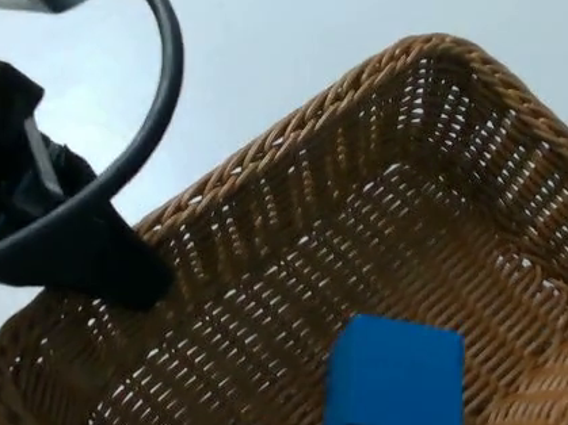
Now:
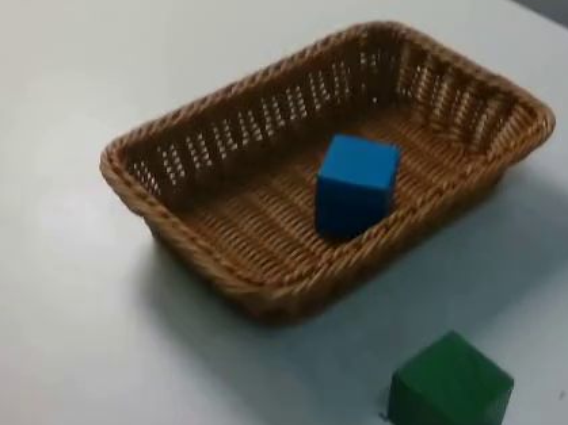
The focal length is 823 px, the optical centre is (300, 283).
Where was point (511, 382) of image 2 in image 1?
out of view
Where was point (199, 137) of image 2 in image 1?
hidden
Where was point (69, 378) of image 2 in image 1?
out of view
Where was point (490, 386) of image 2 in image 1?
out of view
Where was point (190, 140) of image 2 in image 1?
hidden
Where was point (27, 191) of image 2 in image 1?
out of view
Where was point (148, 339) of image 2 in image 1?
out of view
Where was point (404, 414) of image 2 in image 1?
out of view
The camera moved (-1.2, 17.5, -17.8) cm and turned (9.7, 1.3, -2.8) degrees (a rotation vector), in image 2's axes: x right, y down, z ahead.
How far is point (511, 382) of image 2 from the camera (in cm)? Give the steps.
Same point in image 1: out of view, so can't triangulate
Depth by eye ≈ 46.1 cm
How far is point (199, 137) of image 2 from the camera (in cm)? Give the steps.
Same point in image 1: hidden, so can't triangulate
Depth by eye ≈ 61.4 cm
